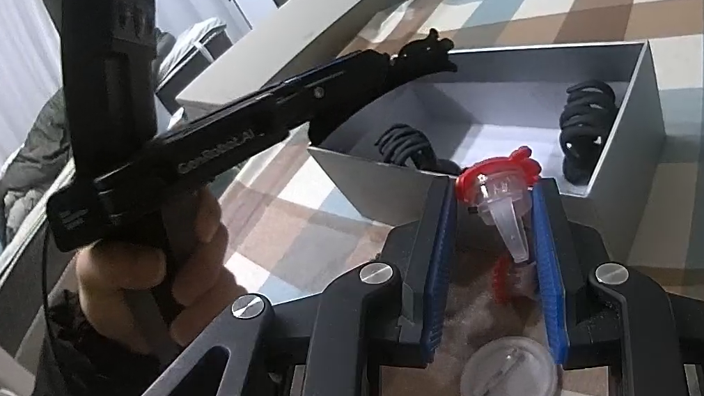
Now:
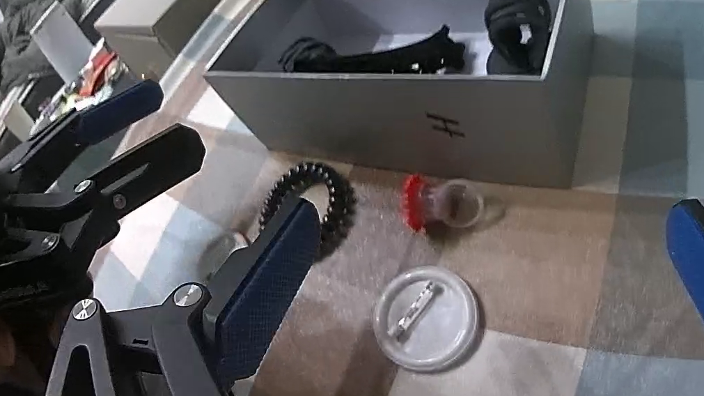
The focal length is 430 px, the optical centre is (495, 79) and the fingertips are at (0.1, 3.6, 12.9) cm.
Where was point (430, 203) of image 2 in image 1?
[516, 281]
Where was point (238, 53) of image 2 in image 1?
[337, 136]
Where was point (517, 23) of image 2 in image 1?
[590, 134]
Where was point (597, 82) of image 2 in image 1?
[665, 168]
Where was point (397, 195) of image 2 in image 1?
[486, 274]
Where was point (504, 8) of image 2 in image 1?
[579, 115]
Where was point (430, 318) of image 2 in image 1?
[513, 381]
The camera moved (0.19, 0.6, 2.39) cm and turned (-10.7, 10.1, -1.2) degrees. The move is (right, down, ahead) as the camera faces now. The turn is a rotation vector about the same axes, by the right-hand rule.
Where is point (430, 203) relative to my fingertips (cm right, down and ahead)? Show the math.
Match in image 1: (516, 281)
Lens distortion: too large to triangulate
Estimated depth ≈ 16.5 cm
Right of the camera ≈ -2.6 cm
Down from the camera ≈ 4.9 cm
Offset = (right, down, depth) − fingertips = (-2.6, 4.9, 16.5) − (0.1, 3.6, 12.9) = (-2.7, 1.3, 3.6) cm
Between the fingers? no
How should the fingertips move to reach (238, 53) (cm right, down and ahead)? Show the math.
Match in image 1: (337, 136)
Lens distortion: too large to triangulate
Estimated depth ≈ 21.2 cm
Right of the camera ≈ -14.6 cm
Down from the camera ≈ -1.5 cm
Offset = (right, down, depth) − fingertips = (-14.6, -1.5, 21.2) − (0.1, 3.6, 12.9) = (-14.7, -5.1, 8.3) cm
Between the fingers? no
